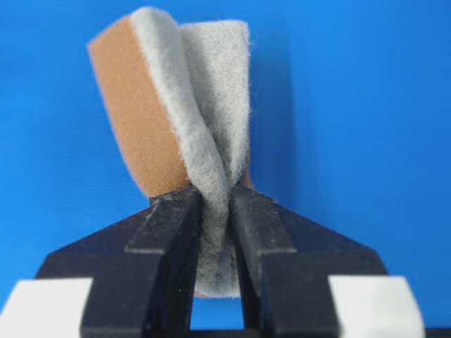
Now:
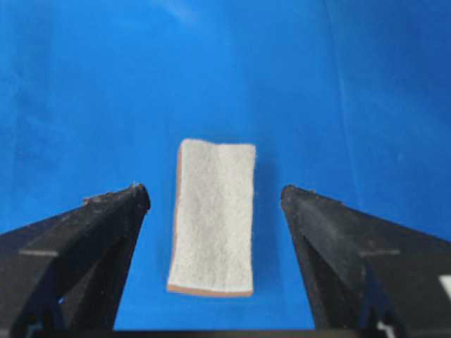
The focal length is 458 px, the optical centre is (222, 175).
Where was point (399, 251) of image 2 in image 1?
on the gripper
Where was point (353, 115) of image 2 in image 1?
out of view
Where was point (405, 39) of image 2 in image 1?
out of view
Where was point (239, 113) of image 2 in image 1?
out of view
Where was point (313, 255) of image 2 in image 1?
on the gripper
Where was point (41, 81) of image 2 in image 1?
out of view
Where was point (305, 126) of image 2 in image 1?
out of view
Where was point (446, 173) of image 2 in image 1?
out of view
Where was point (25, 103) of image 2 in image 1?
out of view
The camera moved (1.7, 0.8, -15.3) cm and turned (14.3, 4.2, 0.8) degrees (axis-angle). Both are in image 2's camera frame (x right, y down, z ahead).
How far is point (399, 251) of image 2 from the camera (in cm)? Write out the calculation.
Match in image 1: it moves with the camera, so can't triangulate
Depth ≈ 8.6 cm
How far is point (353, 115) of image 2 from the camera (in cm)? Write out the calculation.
Match in image 1: out of view, so can't triangulate
Depth ≈ 39.1 cm
